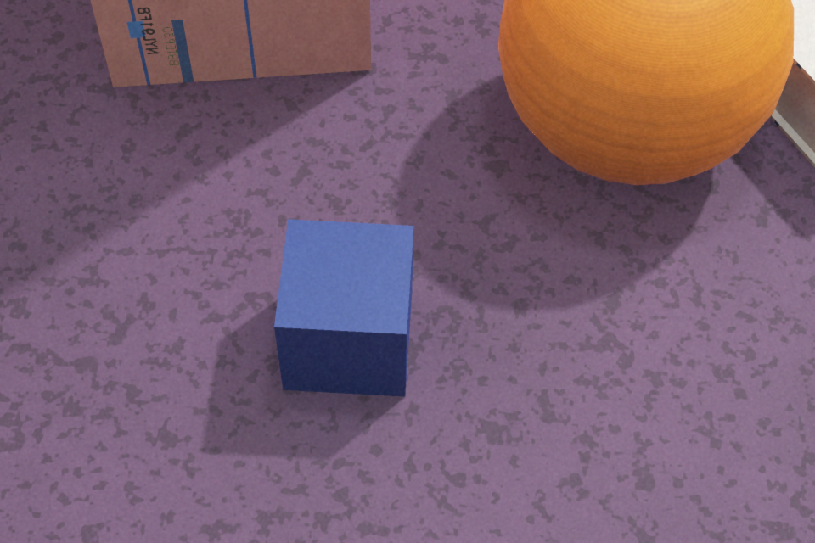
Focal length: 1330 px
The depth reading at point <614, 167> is 11.2 inches.
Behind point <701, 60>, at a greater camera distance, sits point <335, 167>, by 1.8 inches.
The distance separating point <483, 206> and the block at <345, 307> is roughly 2.3 inches.
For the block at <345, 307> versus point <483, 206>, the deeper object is point <483, 206>.
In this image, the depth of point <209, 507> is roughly 10.4 inches.
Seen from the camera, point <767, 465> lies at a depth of 10.7 inches.
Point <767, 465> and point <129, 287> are 5.5 inches apart.
